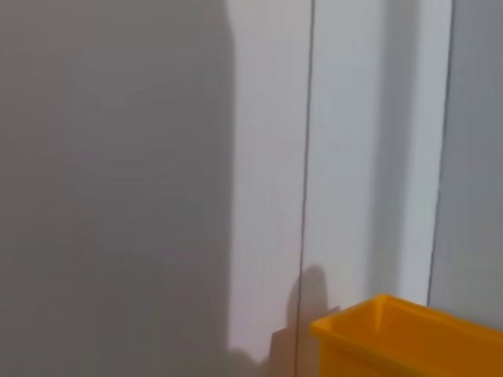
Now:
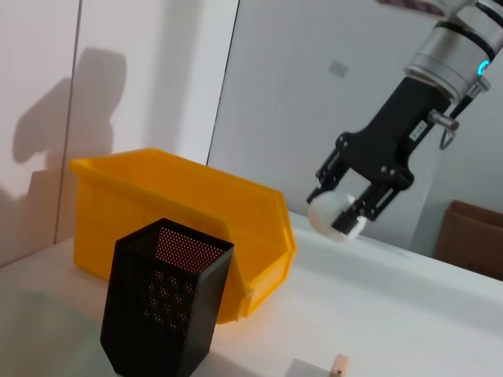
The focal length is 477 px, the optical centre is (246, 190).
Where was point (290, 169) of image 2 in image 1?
out of view
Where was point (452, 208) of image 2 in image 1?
out of view
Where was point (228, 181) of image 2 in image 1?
[484, 338]
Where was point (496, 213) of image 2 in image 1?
out of view
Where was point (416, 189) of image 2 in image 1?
out of view
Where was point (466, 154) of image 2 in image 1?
out of view
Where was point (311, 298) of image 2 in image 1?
out of view
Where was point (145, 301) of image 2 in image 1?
out of view
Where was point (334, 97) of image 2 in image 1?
out of view
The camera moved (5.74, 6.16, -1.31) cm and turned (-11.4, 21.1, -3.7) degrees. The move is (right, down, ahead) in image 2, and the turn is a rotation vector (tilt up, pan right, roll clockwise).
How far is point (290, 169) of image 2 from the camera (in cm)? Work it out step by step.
Match in image 1: out of view, so can't triangulate
Estimated depth ~ 87.3 cm
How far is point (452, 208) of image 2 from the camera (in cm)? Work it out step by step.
Match in image 1: out of view, so can't triangulate
Estimated depth ~ 264.1 cm
